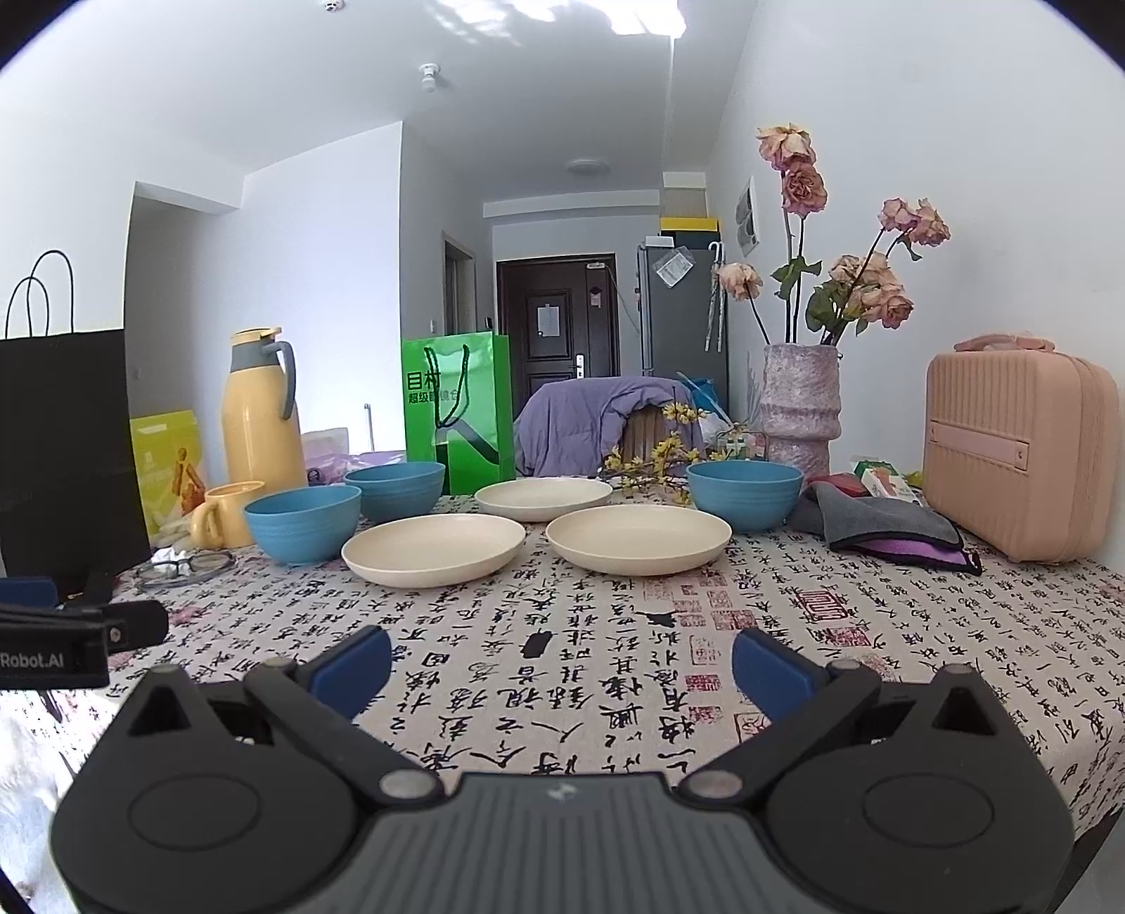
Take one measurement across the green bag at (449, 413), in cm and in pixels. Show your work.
Physical size: about 18.5 cm
Endpoints: (405, 416), (511, 411)
Size in pixels = sqrt((511 - 405)^2 + (416 - 411)^2) = 106 px
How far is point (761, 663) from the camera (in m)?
0.111
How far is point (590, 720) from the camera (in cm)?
28.5
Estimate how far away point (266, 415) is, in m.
0.730
